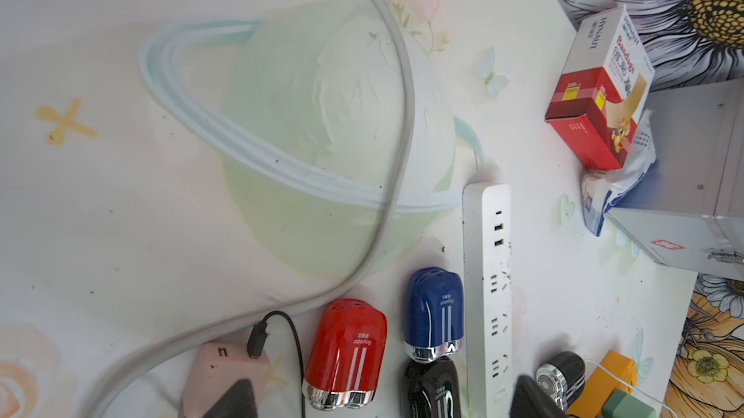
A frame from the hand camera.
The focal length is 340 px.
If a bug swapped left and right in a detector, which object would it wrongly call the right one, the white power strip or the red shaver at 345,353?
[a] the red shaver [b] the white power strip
[a] the red shaver
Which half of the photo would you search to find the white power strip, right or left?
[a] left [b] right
[b] right
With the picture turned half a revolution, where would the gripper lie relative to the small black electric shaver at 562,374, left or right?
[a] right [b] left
[a] right
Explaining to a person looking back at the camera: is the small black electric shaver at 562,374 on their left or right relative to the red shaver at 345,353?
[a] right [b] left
[b] left
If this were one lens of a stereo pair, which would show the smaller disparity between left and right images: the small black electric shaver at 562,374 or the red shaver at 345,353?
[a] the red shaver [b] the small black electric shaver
[b] the small black electric shaver
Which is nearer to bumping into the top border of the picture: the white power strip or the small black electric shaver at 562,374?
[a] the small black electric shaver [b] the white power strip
[b] the white power strip
